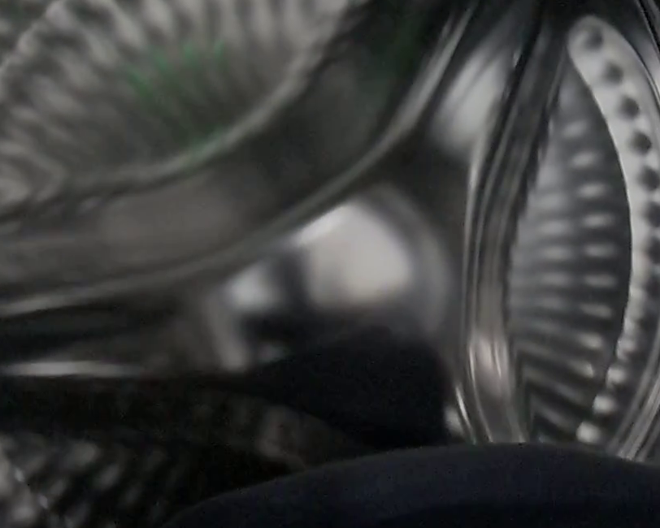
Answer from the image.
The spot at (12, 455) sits 6.3 inches from the camera.
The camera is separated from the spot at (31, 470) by 6.4 inches.
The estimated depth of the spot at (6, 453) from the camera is 6.3 inches.
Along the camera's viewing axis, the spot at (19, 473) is 6.3 inches out.
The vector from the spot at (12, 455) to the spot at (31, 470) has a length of 0.5 inches.
